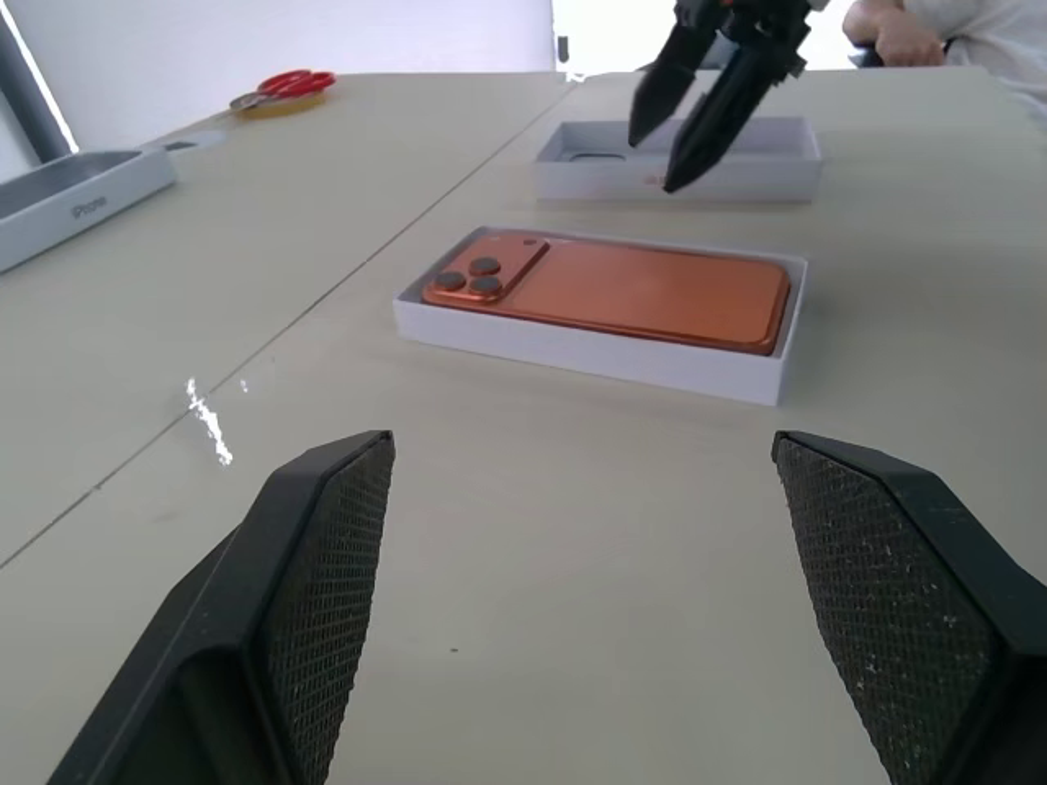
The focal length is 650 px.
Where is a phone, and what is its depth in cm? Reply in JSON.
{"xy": [714, 301], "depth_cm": 27.5}
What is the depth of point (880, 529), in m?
0.074
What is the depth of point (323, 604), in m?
0.071
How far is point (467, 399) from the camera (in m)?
0.273
